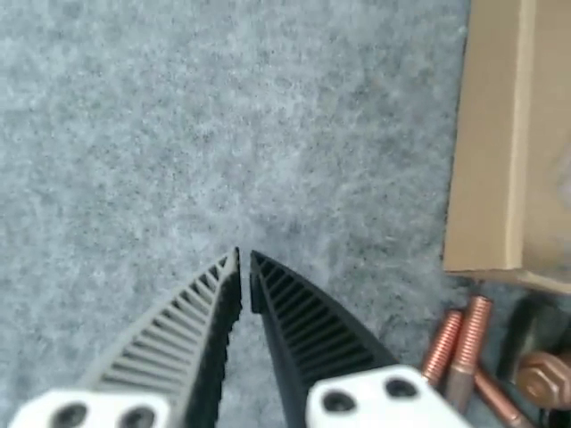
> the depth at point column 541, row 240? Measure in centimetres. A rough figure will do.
16 cm
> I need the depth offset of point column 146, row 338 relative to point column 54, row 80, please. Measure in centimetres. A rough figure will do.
-6 cm
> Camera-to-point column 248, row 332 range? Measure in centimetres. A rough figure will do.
15 cm
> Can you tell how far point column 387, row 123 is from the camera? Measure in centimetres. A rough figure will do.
16 cm
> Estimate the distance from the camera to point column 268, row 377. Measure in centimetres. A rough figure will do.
15 cm
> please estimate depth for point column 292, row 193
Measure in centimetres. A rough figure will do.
15 cm
